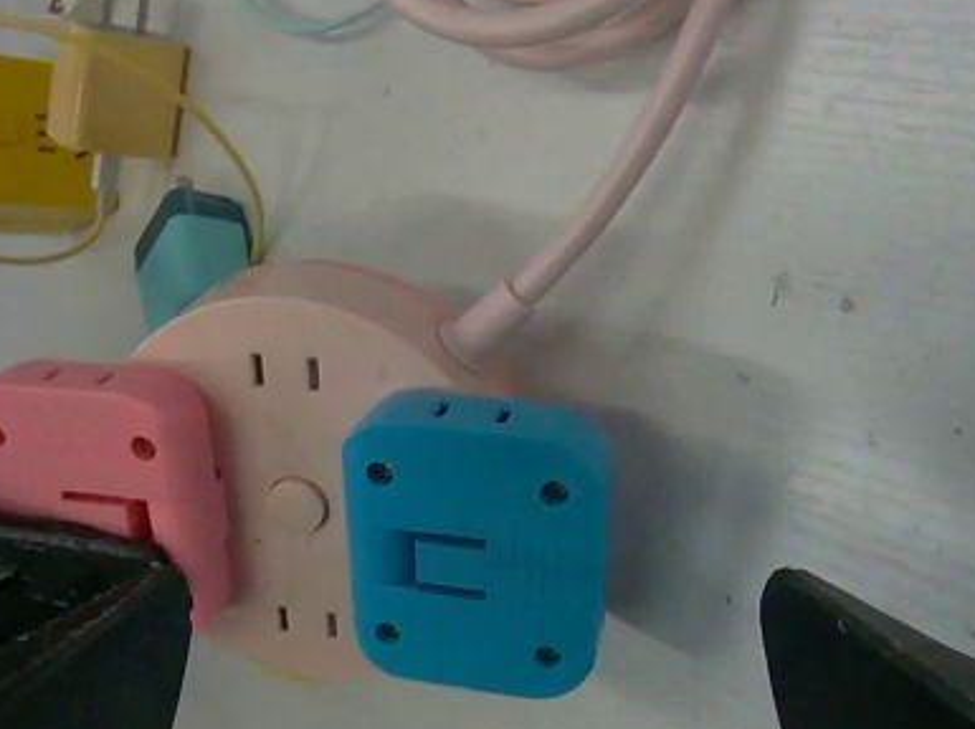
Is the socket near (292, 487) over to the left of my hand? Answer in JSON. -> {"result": true}
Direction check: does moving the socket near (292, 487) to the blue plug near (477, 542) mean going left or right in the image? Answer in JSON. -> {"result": "right"}
